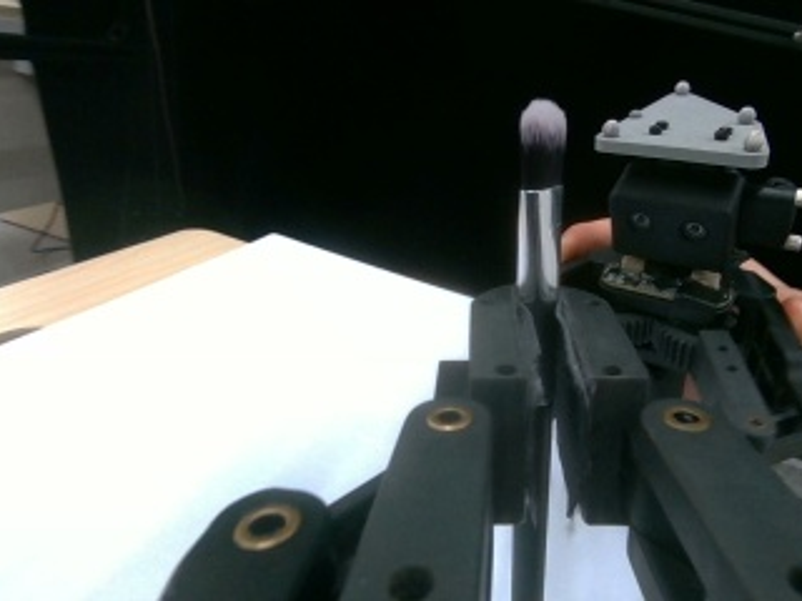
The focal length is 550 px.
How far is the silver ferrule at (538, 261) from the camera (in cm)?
10.2
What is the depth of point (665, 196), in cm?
19.6
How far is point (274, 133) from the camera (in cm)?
132.8
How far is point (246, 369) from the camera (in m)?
0.376
